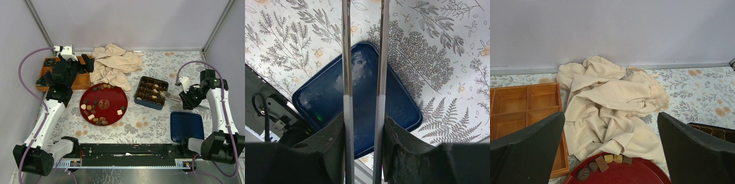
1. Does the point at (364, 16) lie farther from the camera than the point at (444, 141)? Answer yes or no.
No.
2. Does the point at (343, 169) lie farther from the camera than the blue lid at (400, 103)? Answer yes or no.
No.
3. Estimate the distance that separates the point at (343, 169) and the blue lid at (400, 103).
19.8 cm.
